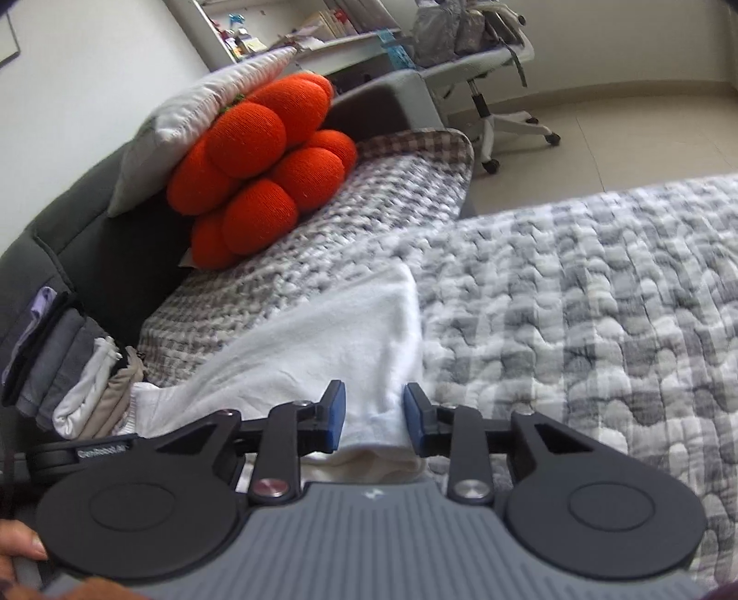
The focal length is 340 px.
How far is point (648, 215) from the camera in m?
0.176

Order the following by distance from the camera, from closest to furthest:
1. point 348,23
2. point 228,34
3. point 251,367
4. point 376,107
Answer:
point 251,367 < point 376,107 < point 228,34 < point 348,23

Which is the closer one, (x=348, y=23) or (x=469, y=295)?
(x=469, y=295)

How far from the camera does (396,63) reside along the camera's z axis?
136.4 cm

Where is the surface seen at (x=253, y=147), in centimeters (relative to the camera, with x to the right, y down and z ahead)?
(-17.0, -23.2, 44.2)

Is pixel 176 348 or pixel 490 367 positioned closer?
pixel 490 367

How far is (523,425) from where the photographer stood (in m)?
0.077

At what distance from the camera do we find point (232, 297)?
435 millimetres

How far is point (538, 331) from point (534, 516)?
0.141 metres

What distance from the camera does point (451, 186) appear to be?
0.534m

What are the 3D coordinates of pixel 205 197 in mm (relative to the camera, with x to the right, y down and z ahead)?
(-264, -174, 484)

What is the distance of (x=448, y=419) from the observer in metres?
0.096

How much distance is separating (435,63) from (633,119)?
3.109ft

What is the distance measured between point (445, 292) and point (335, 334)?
7.9 centimetres

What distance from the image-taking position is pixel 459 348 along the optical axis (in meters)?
0.189

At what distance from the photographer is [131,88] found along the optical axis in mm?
776

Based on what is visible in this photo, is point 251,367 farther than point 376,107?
No

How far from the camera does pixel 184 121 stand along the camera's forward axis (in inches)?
15.98

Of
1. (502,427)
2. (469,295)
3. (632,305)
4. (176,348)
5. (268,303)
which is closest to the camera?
(502,427)

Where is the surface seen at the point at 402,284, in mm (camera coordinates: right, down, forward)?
(22, -15, 232)

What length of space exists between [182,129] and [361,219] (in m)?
0.309

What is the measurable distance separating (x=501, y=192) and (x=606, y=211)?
38.47 inches

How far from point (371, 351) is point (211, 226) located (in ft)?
1.456
